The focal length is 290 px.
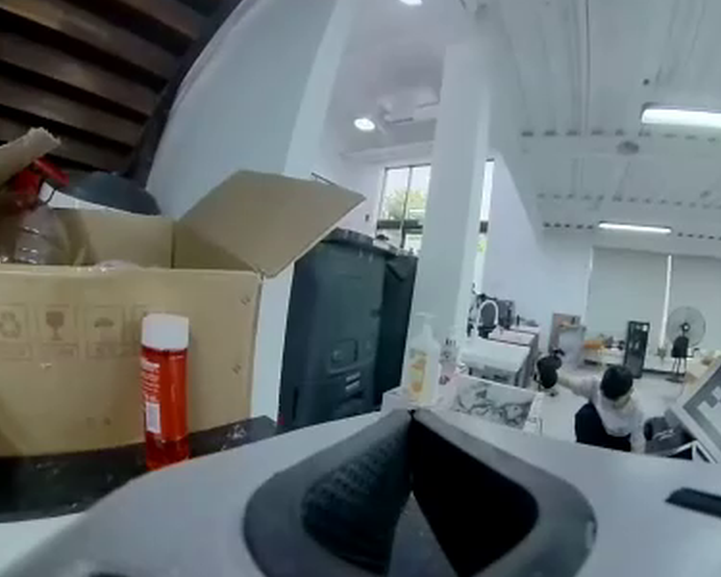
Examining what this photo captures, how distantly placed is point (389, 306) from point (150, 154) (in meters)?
2.039

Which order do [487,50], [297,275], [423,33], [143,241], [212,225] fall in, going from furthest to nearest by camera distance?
[423,33] → [487,50] → [297,275] → [143,241] → [212,225]

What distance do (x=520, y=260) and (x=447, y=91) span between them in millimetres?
4223

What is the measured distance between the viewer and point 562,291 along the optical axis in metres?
4.344

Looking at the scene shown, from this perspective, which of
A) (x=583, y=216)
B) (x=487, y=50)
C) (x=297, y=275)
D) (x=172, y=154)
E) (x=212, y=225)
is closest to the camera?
(x=212, y=225)

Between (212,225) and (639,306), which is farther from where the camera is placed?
(639,306)

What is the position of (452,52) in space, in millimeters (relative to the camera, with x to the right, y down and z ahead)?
(517, -1439, 1378)

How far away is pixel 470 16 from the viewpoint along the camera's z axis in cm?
113.7

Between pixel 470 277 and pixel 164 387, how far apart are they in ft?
4.430

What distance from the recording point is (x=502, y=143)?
92.84 inches

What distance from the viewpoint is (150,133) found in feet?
5.276

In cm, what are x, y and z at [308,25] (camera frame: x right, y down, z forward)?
(-21.9, -91.9, 80.4)

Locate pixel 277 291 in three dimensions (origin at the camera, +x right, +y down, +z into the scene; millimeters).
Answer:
(-229, 9, 801)

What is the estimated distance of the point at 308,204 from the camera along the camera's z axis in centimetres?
60.4

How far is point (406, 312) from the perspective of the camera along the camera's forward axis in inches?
66.03

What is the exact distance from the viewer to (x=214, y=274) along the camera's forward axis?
0.408 meters

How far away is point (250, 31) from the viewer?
113.6 centimetres

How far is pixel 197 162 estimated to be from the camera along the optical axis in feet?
3.951

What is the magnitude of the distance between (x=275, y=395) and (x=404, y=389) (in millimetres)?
390

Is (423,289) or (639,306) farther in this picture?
(639,306)

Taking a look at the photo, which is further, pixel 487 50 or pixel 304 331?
pixel 487 50

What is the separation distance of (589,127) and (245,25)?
298.4 centimetres

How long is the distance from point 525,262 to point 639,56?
4.016 m
